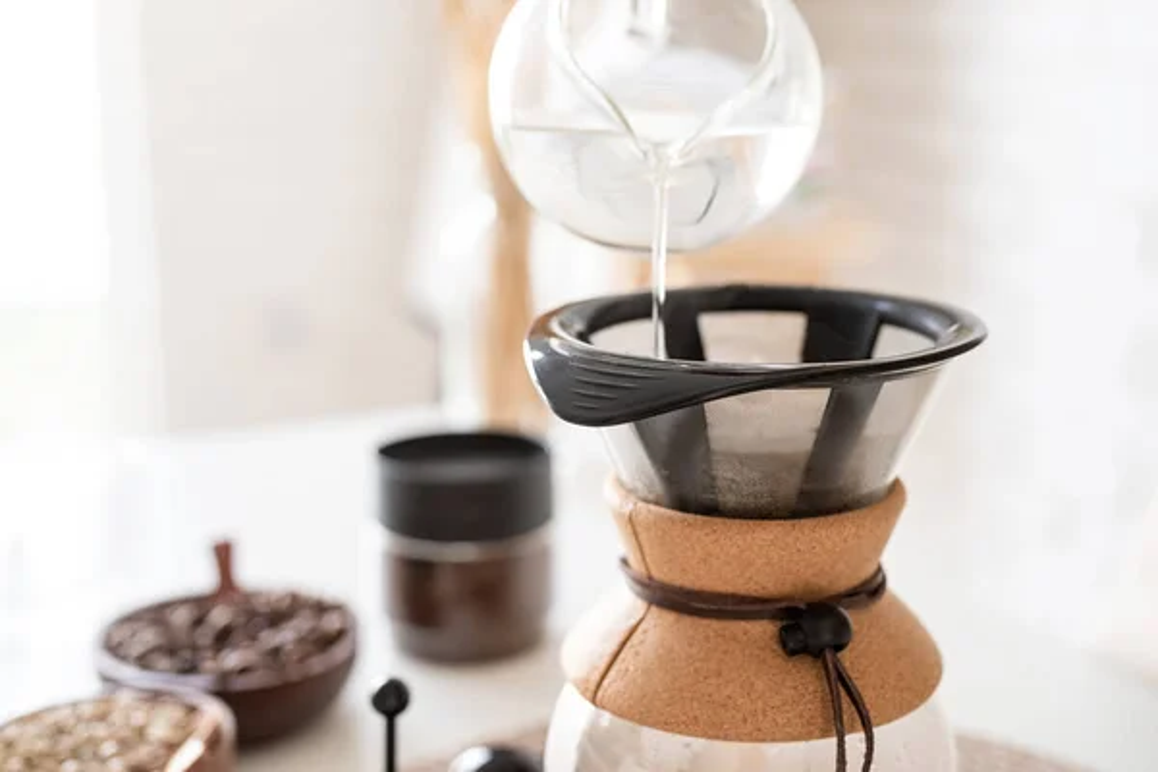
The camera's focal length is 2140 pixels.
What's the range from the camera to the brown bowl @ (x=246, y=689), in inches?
33.6

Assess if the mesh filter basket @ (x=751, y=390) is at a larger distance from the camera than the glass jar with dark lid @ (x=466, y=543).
Nope

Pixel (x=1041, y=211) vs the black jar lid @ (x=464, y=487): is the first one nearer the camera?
Nope

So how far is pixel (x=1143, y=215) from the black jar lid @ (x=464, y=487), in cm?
35.6

